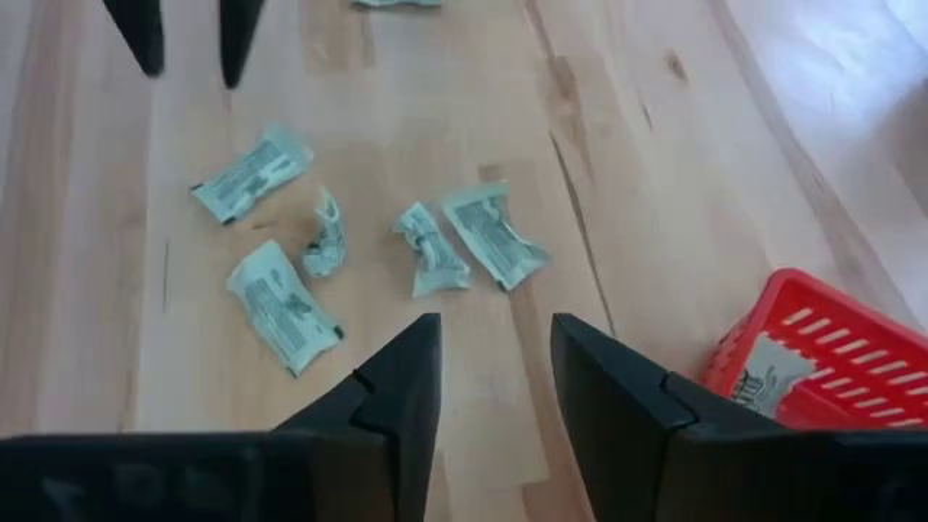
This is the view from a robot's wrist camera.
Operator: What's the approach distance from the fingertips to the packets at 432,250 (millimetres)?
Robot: 114 mm
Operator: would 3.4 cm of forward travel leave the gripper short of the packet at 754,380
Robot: yes
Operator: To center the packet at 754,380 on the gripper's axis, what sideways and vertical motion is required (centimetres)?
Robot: 11.0 cm right, 6.0 cm down
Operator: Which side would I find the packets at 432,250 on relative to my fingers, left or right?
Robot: left
